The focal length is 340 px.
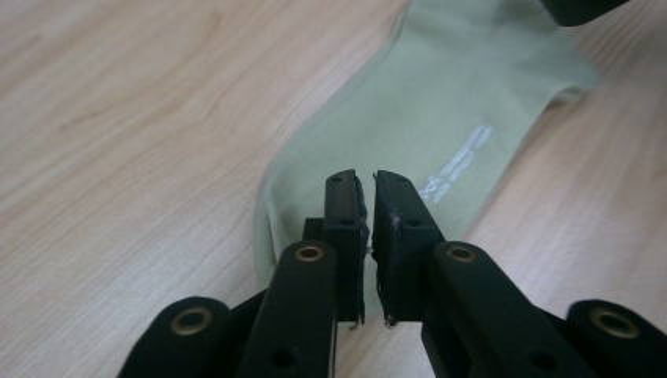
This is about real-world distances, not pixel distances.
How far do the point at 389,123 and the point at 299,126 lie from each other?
0.141 ft

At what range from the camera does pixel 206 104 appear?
6.64 inches

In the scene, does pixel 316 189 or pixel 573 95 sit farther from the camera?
pixel 573 95

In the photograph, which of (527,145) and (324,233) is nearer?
(324,233)

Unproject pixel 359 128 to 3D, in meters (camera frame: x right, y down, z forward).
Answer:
(0.012, -0.029, 0.161)

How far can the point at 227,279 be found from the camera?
140 millimetres

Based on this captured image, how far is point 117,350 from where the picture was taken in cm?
13.0

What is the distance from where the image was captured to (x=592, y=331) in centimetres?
5.6

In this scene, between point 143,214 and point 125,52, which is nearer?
point 143,214

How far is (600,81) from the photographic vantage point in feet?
0.574

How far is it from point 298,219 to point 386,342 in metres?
0.059

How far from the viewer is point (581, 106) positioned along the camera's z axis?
0.170 meters

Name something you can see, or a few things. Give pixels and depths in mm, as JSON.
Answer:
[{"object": "bench", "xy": [118, 118], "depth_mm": 166}]

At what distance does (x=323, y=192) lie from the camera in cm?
14.4

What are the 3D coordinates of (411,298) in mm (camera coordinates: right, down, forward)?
(18, 25, 78)

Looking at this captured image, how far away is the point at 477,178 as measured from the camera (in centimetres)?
15.4

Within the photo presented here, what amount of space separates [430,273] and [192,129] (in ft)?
0.443

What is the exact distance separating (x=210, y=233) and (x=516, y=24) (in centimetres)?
19.1
